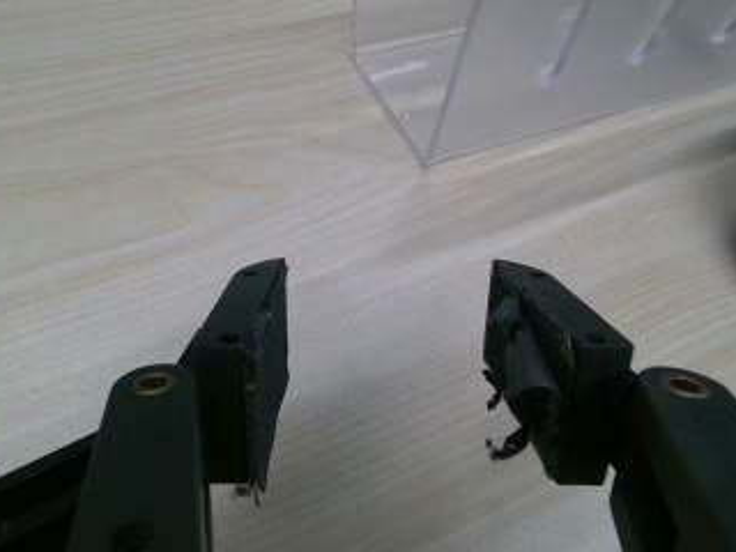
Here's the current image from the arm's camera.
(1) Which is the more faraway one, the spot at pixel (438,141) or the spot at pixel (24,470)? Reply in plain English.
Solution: That would be the spot at pixel (438,141).
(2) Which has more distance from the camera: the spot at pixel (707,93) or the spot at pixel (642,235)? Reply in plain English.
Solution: The spot at pixel (707,93) is farther.
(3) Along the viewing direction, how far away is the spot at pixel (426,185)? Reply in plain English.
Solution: Approximately 17.2 cm.
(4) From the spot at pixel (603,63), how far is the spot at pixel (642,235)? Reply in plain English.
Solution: Approximately 5.9 cm.
